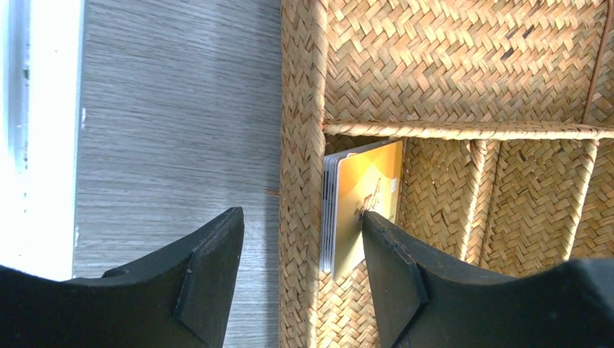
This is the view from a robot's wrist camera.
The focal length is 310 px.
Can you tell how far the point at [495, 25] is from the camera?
It's about 18.1 cm away.
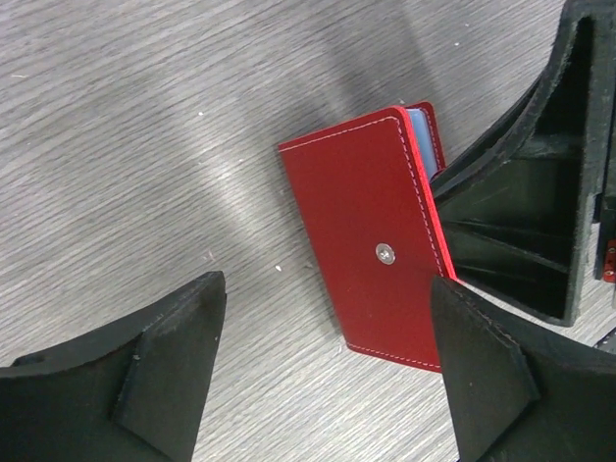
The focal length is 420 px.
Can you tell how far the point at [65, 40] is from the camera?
It's about 16.8 cm away.
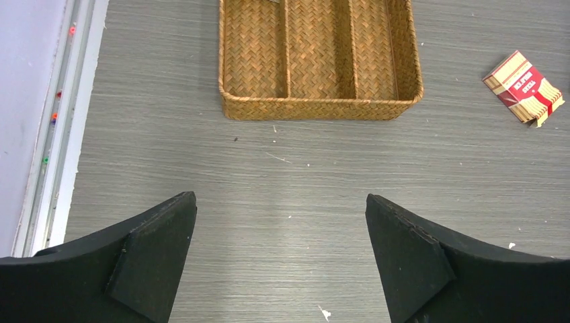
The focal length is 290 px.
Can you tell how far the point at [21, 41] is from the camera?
It's about 34.5 cm away.
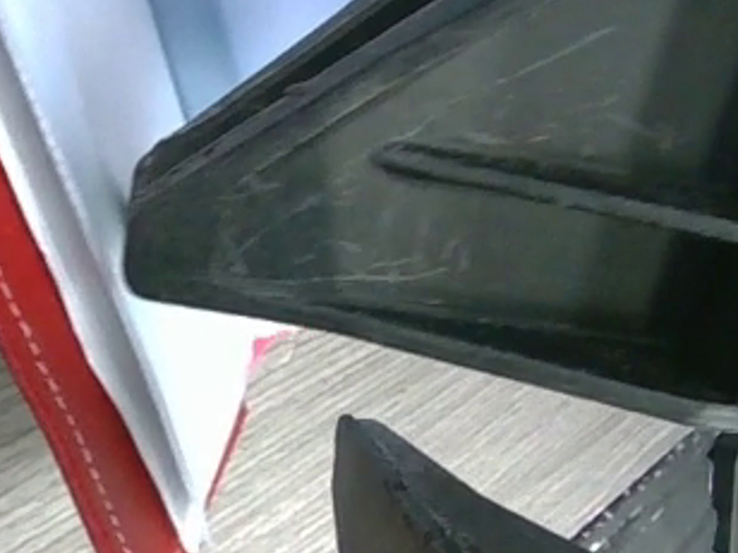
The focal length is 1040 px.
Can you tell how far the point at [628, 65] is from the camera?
It's about 13.0 cm away.
